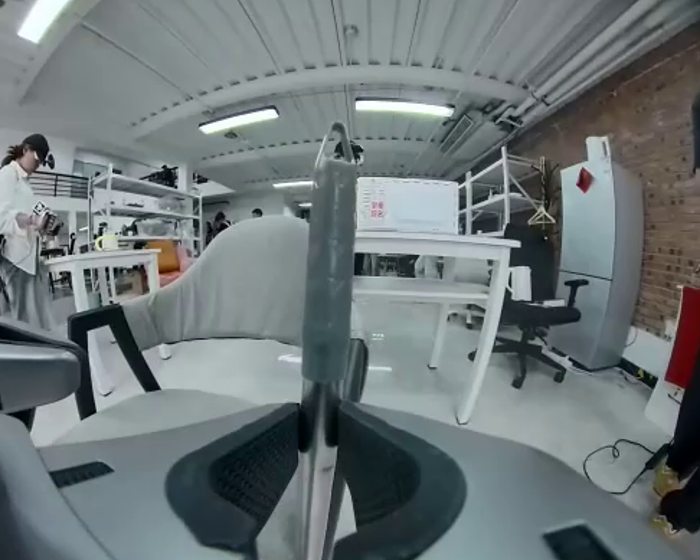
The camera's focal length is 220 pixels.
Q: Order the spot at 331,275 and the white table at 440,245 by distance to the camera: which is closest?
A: the spot at 331,275
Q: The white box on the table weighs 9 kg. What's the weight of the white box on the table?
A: It weighs 9 kg.
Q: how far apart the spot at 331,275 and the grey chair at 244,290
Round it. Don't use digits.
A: forty centimetres
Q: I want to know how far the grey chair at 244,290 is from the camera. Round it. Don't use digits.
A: forty-three centimetres
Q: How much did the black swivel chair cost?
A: I can't tell its price from the photo.
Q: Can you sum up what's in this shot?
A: It's a wide-angle view of a workshop-like indoor space with chairs, white tables, shelving, a tall fridge by a brick wall and a few people around.
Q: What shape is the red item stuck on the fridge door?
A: It's roughly a diamond.
